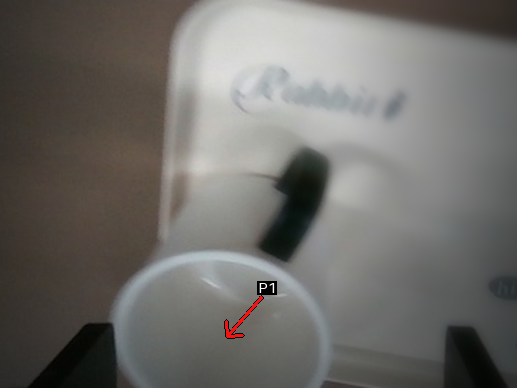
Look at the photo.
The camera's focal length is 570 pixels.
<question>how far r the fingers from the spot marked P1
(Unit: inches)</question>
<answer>Estimated at 5.9 inches.</answer>
